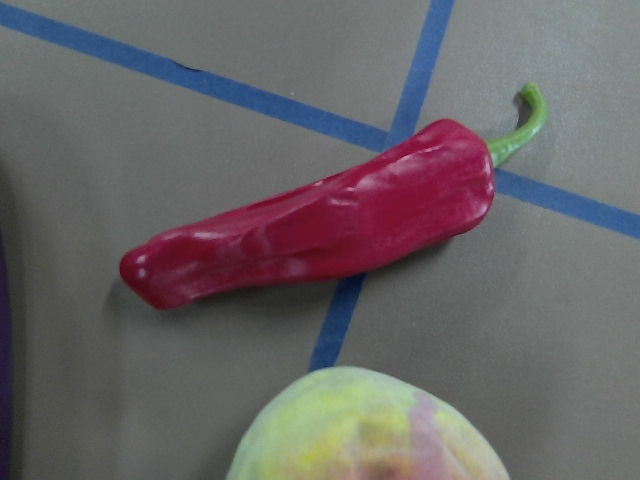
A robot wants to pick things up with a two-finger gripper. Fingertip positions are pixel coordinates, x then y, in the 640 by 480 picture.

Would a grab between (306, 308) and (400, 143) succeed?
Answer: No

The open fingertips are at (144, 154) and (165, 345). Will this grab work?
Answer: No

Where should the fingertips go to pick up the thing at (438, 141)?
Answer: [[283, 167], [343, 315]]

